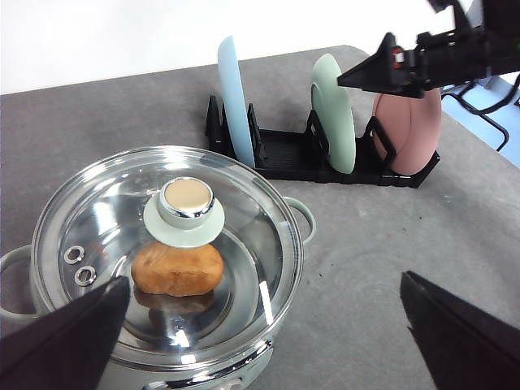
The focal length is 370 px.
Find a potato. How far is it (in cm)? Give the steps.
Location: (163, 268)
Endpoints: (131, 266), (222, 272)
Apparent size = √((222 - 131)² + (272 - 266)²) = 91 px
Actual size ≈ 9.3 cm
Depth = focal length · actual size / apparent size = 370 · 9.3 / 91 = 37.8 cm
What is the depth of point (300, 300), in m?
0.492
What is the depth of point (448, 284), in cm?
57.4
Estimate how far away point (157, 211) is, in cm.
32.4
